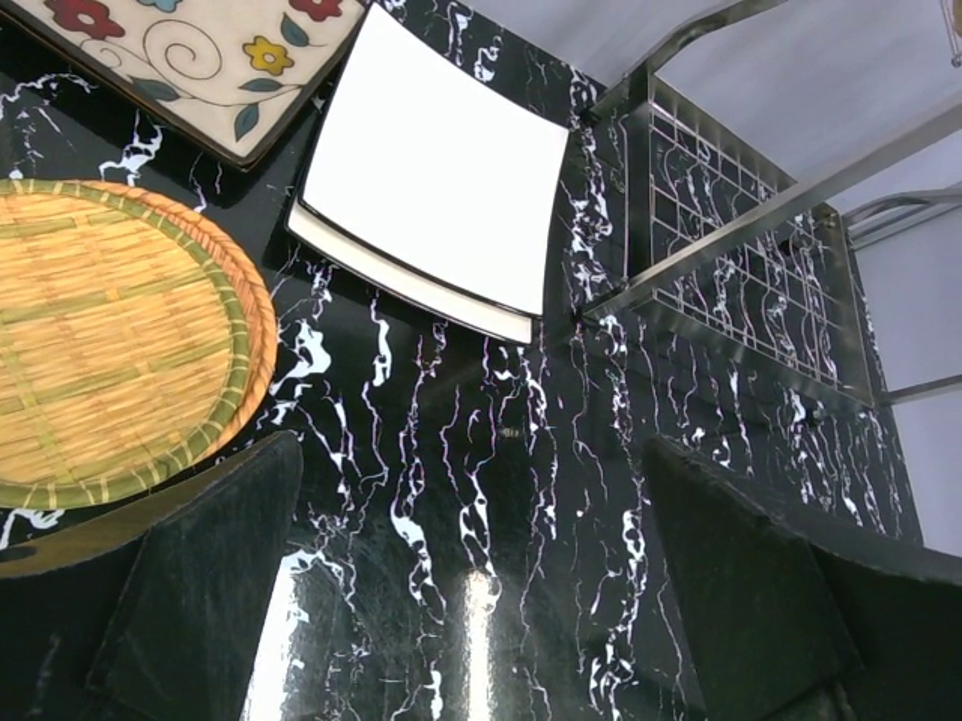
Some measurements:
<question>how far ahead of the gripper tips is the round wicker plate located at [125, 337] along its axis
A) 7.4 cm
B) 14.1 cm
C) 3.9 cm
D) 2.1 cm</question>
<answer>B</answer>
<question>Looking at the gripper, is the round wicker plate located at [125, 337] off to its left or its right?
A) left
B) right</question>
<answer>A</answer>
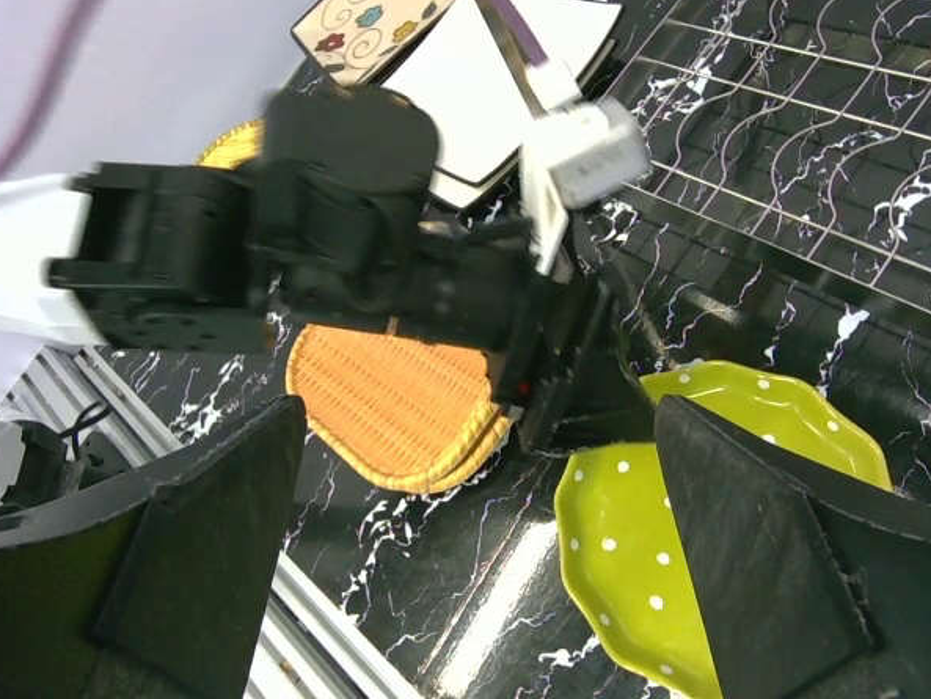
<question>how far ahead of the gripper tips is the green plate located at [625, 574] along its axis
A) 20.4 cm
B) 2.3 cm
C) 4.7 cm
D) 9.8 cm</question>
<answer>C</answer>
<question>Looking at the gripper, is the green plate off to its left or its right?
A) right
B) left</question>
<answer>A</answer>
